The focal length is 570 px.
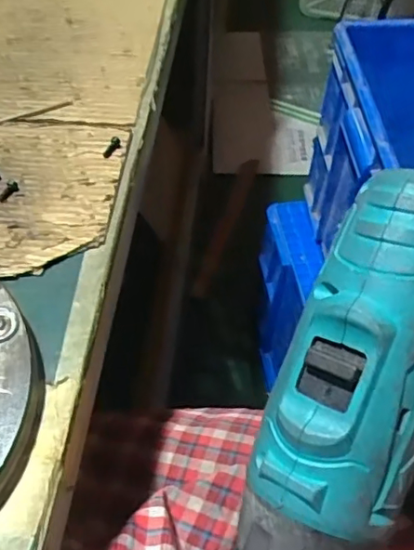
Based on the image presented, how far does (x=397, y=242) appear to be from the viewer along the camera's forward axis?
17.4 centimetres

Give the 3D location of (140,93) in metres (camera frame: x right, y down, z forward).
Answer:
(-0.052, -0.142, 0.459)

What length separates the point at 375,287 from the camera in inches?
6.86

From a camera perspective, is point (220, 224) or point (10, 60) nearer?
point (10, 60)

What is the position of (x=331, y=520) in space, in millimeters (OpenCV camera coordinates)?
(38, 75, 172)

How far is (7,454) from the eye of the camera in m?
0.241

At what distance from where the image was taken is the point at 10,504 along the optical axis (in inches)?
9.46

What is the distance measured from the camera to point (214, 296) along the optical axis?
1265 mm

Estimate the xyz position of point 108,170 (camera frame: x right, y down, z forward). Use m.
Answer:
(-0.067, -0.070, 0.388)

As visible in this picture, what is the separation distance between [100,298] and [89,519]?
158 millimetres

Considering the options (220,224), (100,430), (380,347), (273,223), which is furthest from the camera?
(220,224)

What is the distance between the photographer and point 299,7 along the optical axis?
2.130 meters

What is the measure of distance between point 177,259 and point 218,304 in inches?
5.23

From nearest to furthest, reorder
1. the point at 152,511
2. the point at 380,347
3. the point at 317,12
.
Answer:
the point at 380,347 < the point at 152,511 < the point at 317,12

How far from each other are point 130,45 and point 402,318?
1.368 feet

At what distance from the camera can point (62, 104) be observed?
1.447ft

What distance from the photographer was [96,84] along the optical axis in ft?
1.516

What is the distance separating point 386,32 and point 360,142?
0.679ft

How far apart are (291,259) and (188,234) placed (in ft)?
1.339

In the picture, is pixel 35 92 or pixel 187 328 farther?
pixel 187 328

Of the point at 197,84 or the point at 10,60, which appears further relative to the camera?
the point at 197,84

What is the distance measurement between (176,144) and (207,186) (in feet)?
0.407

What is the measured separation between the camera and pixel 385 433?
0.172m
